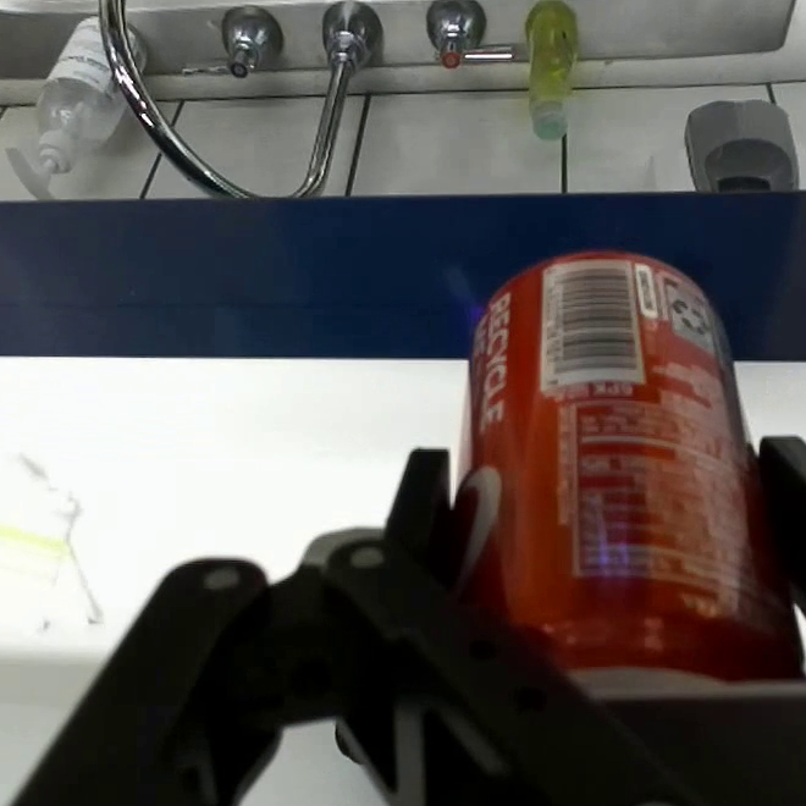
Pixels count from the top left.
How much distance separates the camera from the can? Answer in mm. Return JSON. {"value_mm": 126}
Width of the can greater than 20 mm? Return JSON. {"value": true}
